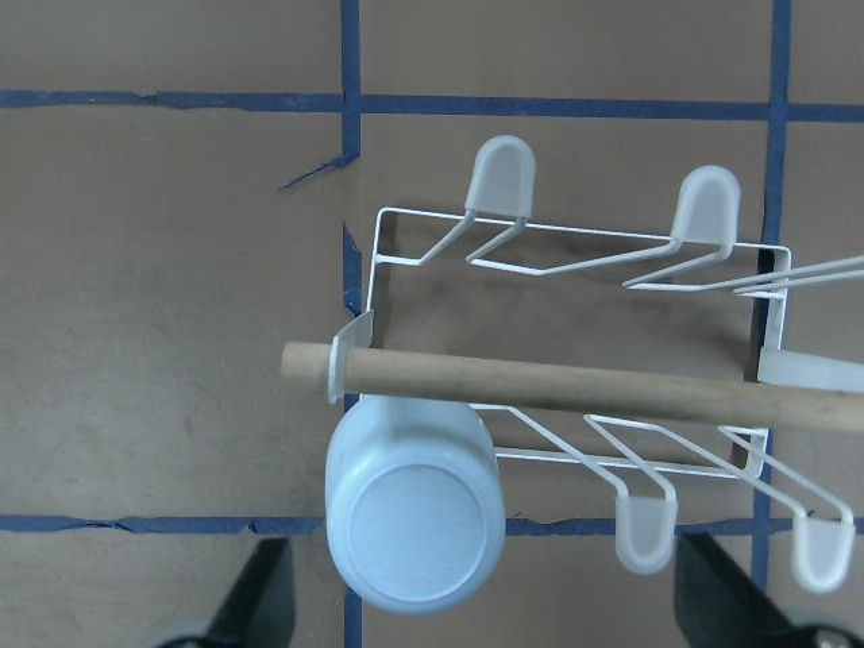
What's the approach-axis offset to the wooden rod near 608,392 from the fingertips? 0.024 m
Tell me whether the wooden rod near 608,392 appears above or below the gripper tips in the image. above
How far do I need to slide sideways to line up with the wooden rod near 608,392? 0.038 m to the right
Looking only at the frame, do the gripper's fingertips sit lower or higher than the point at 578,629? higher
